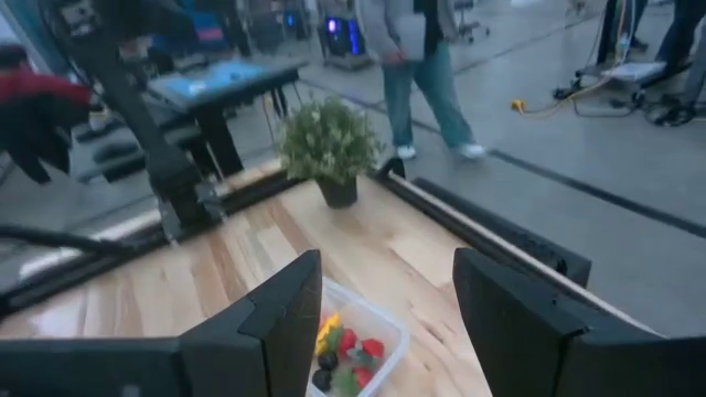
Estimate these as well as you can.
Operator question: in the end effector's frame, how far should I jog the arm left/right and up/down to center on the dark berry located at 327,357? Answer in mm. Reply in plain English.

Go 44 mm left and 275 mm down.

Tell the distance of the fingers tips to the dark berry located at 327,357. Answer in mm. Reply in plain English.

My estimate: 370 mm.

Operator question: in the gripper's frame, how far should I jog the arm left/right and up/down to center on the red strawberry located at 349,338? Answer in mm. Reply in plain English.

Move 17 mm left and 254 mm down.

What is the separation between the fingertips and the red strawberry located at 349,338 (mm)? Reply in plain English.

approx 359 mm

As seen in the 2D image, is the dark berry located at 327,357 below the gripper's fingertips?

Yes.

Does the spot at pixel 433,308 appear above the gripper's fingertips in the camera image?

No.

